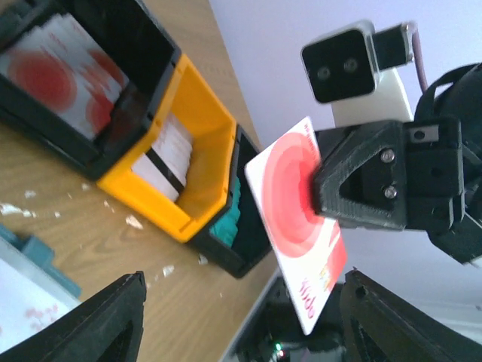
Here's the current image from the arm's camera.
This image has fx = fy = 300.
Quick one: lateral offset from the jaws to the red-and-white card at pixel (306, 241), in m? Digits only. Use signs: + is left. -0.029
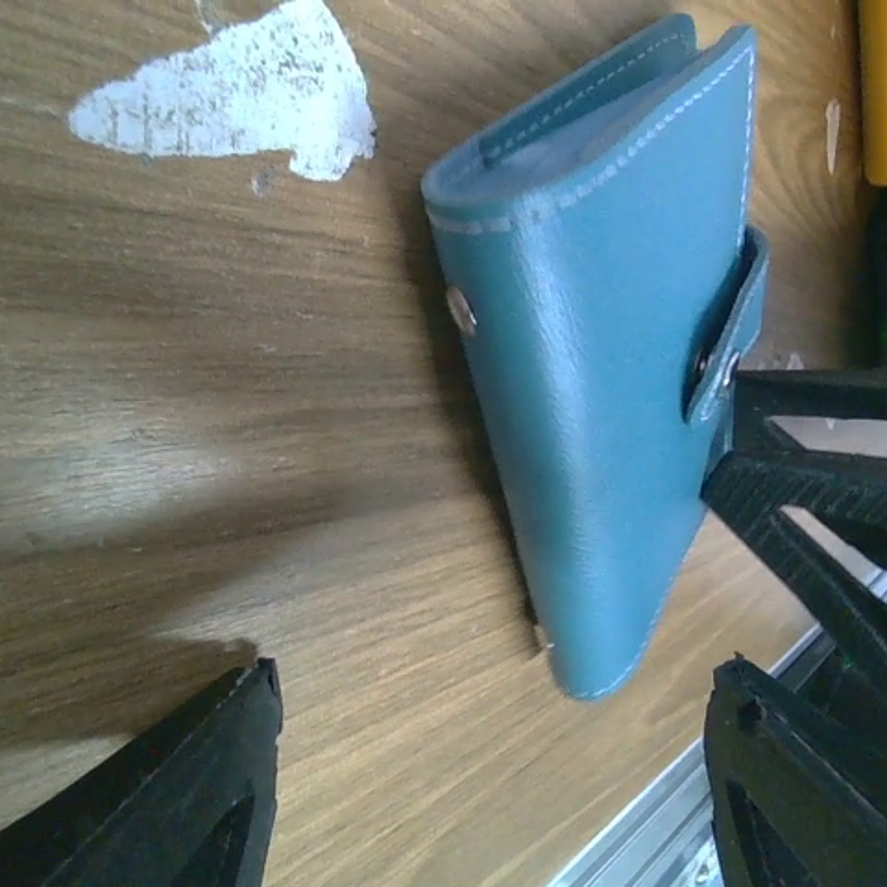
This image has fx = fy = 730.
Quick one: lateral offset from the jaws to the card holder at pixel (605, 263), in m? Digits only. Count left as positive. -0.015
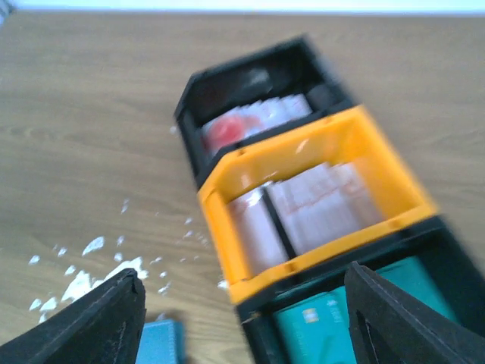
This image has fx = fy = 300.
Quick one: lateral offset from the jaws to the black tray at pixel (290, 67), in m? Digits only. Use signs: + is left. -0.057
